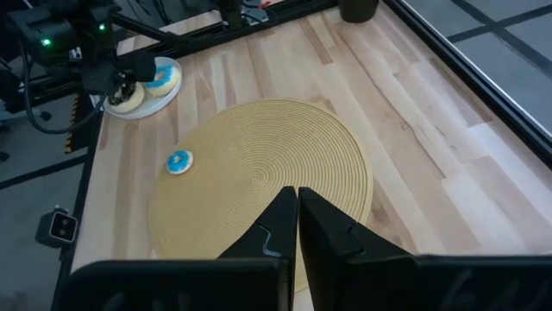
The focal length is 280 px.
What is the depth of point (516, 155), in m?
0.40
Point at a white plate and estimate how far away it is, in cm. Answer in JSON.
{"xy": [153, 104], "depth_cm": 61.8}
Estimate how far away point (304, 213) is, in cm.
9.3
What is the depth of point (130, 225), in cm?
46.7
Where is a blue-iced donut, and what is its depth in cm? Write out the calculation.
Location: (178, 163)
Edge pixels: (179, 150), (179, 174)
Span in pixels = 174 - 150 = 24 px
Physical span ≈ 4.4 cm
Depth = focal length · physical span / span in pixels = 280 · 4.4 / 24 = 51.3 cm
